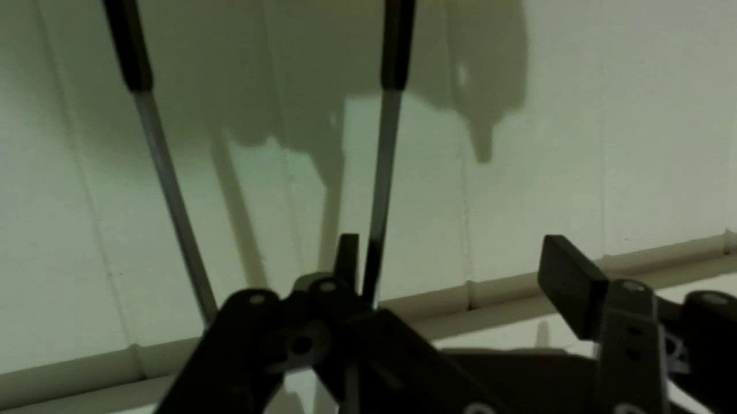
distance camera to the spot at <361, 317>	9.9 centimeters
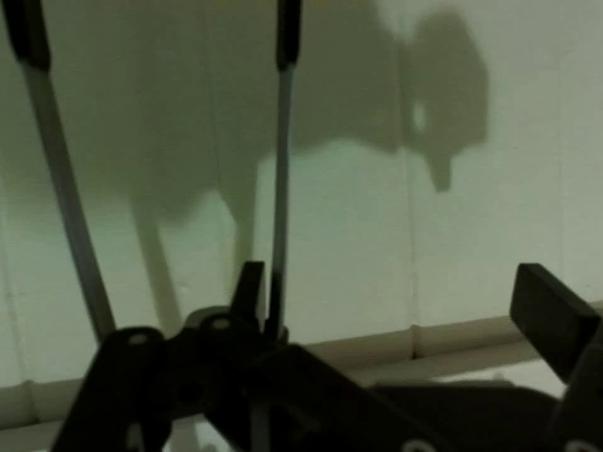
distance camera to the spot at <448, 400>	9.1 centimeters
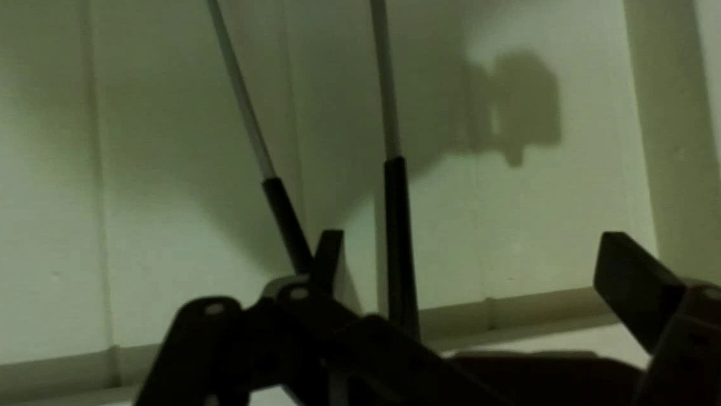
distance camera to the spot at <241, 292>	20.8 centimeters
